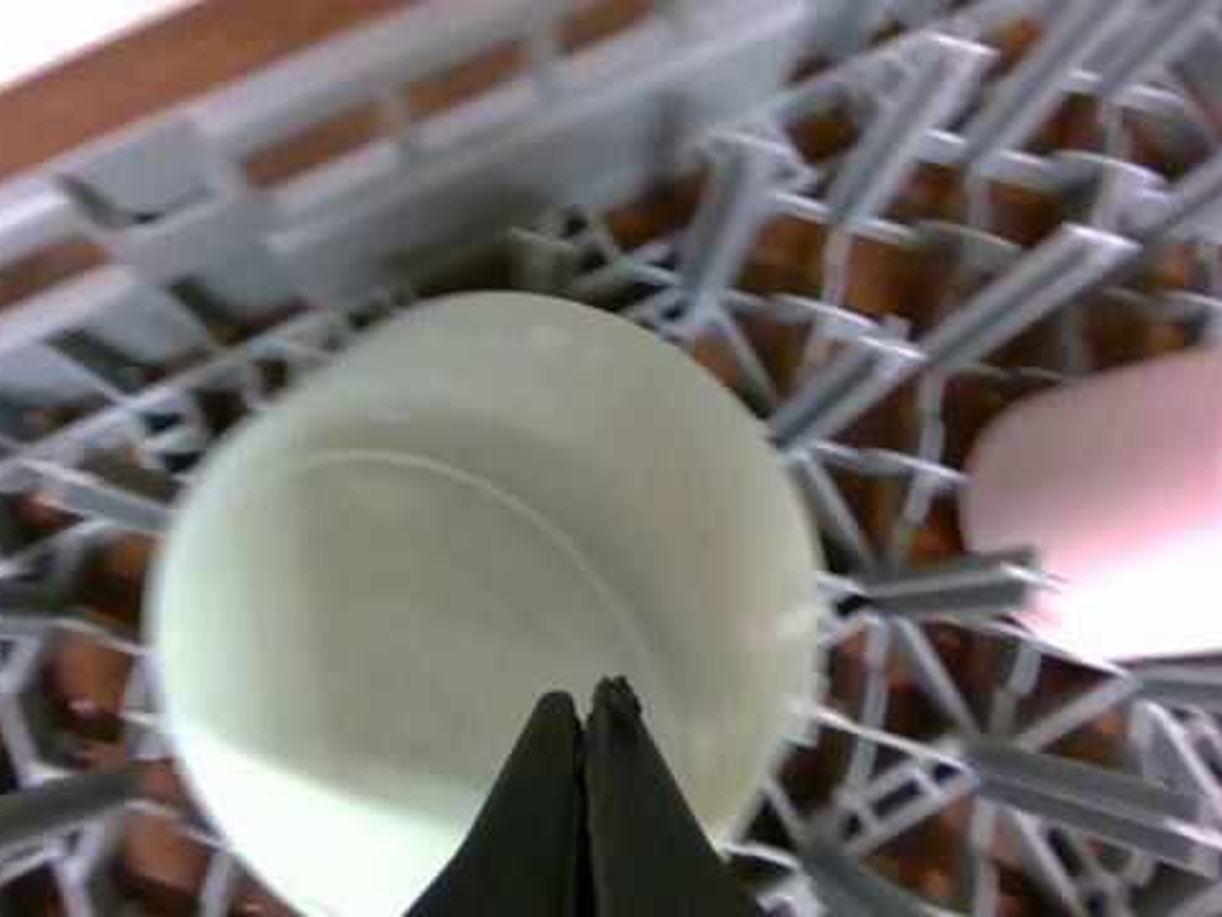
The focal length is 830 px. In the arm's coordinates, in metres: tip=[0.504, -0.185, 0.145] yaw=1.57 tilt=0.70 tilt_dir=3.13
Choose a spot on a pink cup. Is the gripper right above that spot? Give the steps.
Pink cup: at (1187, 472)
Where the gripper would land: (563, 716)
Offset right in the picture ≈ 0.124 m
Offset up in the picture ≈ 0.050 m
Picture right, in the arm's axes = (cos(yaw), sin(yaw)) = (cos(1.57), sin(1.57)) = (0.001, 1.000)
Picture up, in the arm's axes = (-sin(yaw), cos(yaw)) = (-1.000, 0.001)
Move = offset right * picture right + offset up * picture up = 0.124 * (0.001, 1.000) + 0.050 * (-1.000, 0.001) = (-0.050, 0.124) m
New position = tip + move = (0.504, -0.185) + (-0.050, 0.124) = (0.454, -0.061) m
Length of the move = sqrt((-0.050)^2 + 0.124^2) = 0.134 m
Lined up (within 0.02 m)? 0.134 >= 0.02, so no
